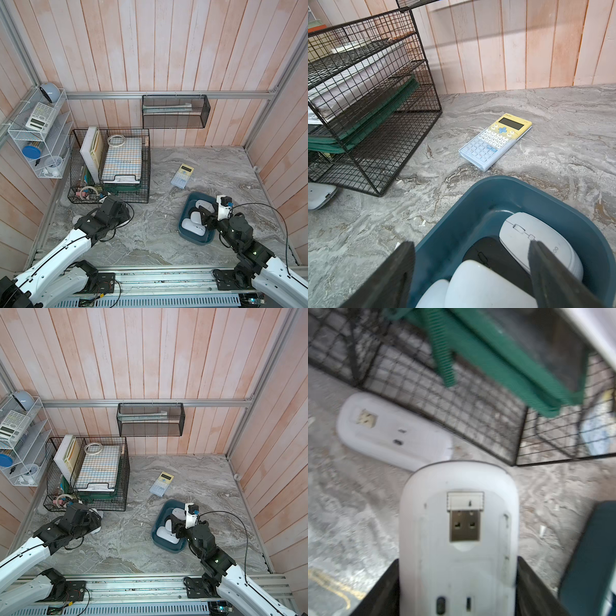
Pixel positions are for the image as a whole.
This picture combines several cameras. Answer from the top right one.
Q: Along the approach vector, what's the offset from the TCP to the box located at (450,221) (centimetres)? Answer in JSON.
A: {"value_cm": 9.7}
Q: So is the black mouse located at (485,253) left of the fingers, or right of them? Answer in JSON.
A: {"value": "right"}
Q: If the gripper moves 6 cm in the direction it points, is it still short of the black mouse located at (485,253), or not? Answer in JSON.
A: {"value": true}
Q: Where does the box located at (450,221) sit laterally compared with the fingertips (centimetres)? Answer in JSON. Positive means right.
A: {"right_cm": -3.0}
